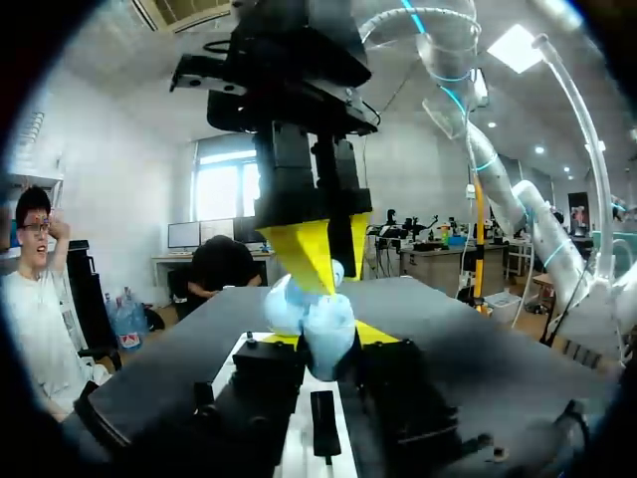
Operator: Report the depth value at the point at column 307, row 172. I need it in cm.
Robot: 8.4 centimeters or so.
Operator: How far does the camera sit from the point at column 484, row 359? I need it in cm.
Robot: It's about 19.9 centimeters away.
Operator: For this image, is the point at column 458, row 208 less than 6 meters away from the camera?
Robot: yes
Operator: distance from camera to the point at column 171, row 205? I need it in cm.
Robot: About 242.5 centimeters from the camera.
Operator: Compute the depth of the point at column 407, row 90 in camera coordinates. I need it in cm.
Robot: I'd estimate 190.3 centimeters.
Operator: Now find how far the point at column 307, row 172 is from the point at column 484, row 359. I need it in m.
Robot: It's about 0.322 meters.
